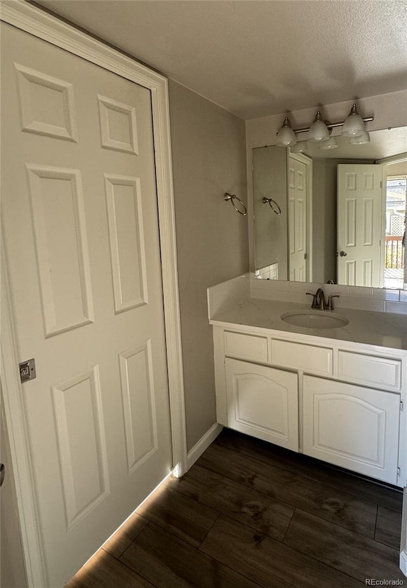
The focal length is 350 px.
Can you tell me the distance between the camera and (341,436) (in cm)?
188

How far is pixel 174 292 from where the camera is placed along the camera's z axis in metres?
1.85

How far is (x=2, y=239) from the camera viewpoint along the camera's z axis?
1.10 meters

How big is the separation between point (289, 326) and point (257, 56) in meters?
1.32

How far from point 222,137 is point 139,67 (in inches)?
30.8

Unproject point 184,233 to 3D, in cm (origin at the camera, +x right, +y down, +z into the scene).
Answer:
(-10, -32, 190)

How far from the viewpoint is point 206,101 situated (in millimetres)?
2016

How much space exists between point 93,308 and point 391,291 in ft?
5.74

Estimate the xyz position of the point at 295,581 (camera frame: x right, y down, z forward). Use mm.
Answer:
(374, 1169, 1440)

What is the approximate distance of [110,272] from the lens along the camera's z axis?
1.51m

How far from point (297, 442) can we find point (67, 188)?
1775mm

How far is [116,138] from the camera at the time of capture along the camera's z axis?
149 centimetres

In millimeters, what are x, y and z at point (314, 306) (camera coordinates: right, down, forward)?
(728, 79, 2322)

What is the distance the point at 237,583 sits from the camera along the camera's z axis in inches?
56.7

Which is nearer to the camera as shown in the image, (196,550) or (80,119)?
(80,119)

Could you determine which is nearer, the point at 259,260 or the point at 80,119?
the point at 80,119

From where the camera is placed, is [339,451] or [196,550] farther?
[339,451]

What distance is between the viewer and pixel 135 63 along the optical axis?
4.91 feet

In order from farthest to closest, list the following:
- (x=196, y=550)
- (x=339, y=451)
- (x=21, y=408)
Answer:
(x=339, y=451) > (x=196, y=550) > (x=21, y=408)

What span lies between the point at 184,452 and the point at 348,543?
2.95ft

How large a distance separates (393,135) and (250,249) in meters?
1.11

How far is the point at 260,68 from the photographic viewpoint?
64.2 inches

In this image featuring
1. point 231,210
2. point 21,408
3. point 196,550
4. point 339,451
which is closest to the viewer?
point 21,408
